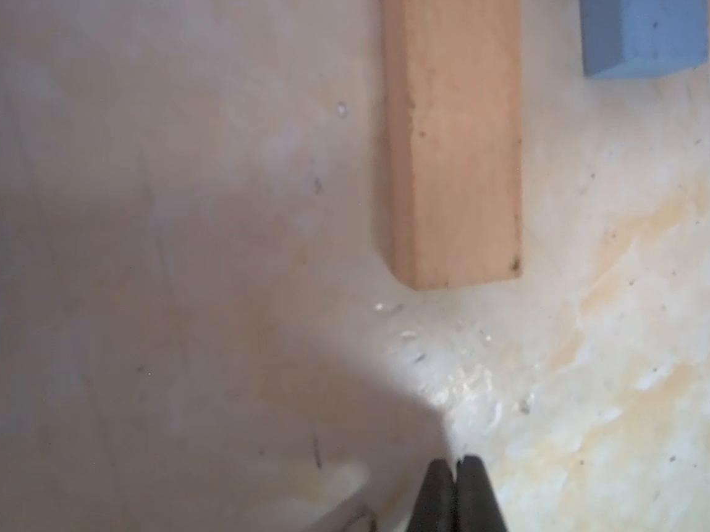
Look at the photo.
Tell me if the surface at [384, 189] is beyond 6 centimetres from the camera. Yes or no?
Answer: Yes.
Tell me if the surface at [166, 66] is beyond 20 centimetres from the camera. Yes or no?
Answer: No.
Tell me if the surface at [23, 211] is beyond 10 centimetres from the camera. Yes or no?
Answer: No.
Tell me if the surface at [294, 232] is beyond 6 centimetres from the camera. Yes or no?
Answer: Yes.
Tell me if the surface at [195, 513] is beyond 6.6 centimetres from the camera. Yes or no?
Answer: Yes.
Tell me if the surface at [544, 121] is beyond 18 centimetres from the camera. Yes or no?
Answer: No.
